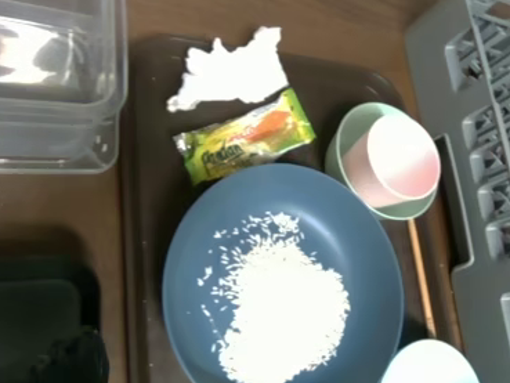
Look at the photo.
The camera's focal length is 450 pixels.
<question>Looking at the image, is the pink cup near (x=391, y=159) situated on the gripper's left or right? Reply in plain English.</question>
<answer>The pink cup near (x=391, y=159)? right.</answer>
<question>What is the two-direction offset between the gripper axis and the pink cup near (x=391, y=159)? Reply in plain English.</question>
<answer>Go 6.4 cm right and 7.2 cm down.</answer>
